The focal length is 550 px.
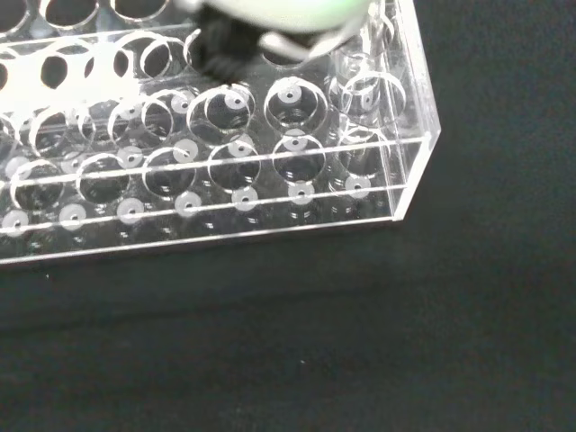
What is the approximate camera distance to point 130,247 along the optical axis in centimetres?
22.9

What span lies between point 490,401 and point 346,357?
55 millimetres

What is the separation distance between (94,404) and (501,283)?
0.538 ft

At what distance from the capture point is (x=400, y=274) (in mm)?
223

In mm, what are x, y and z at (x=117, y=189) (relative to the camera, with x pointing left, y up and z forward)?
(71, 11, 226)

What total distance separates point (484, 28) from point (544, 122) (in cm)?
5.5

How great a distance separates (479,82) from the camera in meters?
0.253

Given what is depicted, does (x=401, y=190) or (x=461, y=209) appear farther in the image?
(x=461, y=209)

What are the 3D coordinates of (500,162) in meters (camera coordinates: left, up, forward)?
(-0.091, 0.024, 0.239)

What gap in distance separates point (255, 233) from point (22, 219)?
0.308 ft

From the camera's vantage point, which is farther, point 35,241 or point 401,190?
point 35,241

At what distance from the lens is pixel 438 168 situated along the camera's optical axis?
0.239 metres

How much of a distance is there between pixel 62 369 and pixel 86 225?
0.058 metres

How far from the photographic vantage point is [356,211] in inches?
9.04

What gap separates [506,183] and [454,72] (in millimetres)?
58

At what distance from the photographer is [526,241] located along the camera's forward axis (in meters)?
0.226

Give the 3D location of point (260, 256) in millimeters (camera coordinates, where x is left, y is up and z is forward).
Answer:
(13, -16, 227)

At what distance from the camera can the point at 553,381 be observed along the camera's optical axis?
207 mm

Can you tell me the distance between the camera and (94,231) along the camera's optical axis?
23.1 cm

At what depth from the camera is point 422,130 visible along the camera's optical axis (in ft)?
0.529
